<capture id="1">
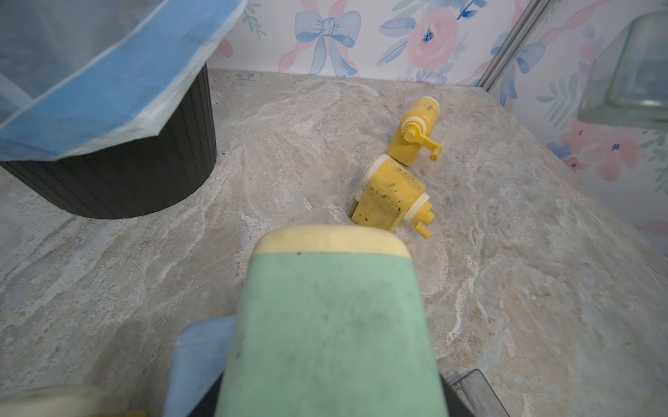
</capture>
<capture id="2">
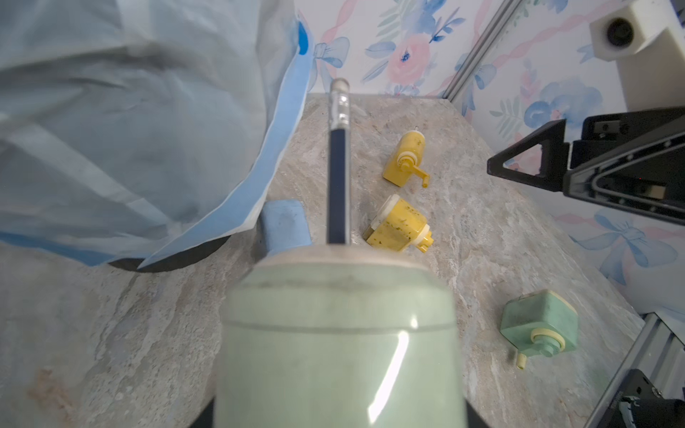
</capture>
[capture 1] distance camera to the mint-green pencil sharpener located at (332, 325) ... 5.9 cm
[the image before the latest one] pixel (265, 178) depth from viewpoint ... 32.0 cm
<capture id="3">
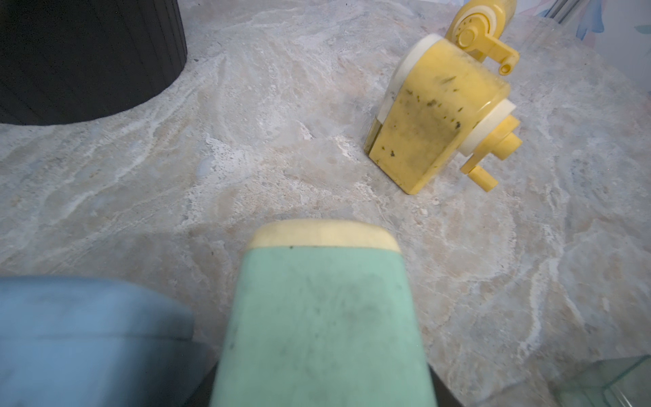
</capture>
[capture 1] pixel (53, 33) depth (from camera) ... 11.0 cm
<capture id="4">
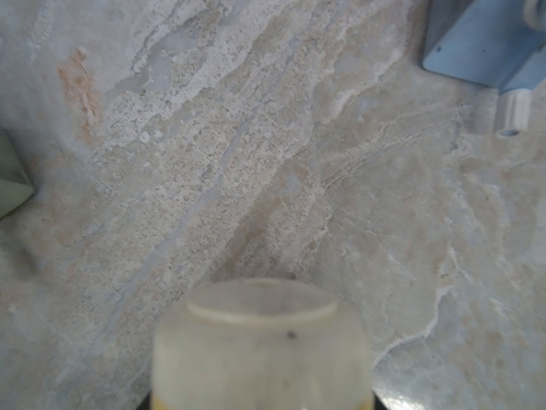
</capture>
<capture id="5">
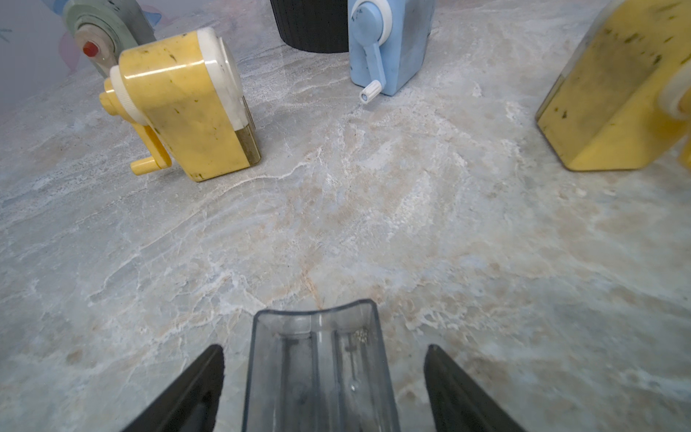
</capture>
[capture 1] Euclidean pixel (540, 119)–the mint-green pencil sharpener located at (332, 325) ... 80.0 cm
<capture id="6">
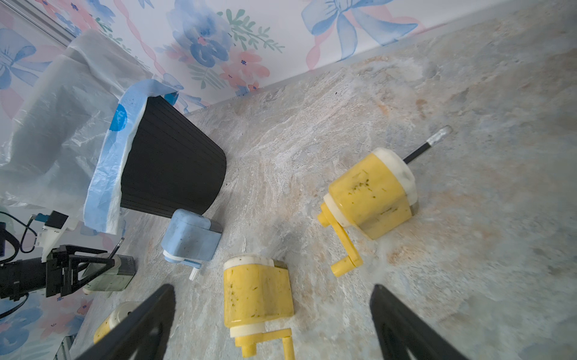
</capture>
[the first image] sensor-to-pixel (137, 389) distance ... 17.8 cm
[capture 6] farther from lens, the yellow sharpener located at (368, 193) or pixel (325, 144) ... pixel (325, 144)
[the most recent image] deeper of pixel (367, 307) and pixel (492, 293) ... pixel (367, 307)
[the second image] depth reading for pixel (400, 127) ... 61.1 cm
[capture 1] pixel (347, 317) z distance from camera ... 6.1 cm
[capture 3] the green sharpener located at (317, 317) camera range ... 5.9 cm
